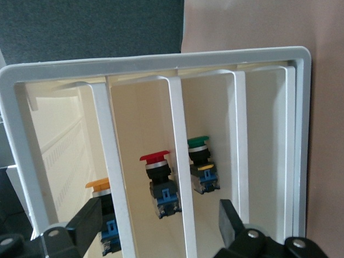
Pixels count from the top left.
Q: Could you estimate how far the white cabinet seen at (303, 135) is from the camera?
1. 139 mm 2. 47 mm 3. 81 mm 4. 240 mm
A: 4.
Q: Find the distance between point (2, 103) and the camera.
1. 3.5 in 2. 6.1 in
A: 2.
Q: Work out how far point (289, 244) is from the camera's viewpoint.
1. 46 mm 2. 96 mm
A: 2.
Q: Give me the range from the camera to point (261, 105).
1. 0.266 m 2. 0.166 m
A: 1.
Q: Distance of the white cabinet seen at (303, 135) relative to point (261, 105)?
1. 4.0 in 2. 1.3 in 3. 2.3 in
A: 3.
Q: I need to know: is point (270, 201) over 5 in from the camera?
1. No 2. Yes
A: 2.
